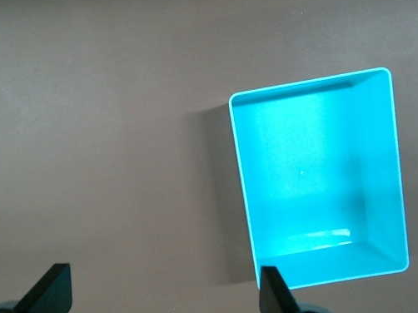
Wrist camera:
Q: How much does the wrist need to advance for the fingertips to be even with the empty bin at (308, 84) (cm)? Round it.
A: roughly 34 centimeters
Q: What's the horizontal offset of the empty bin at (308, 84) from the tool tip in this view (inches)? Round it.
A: 8 inches to the right
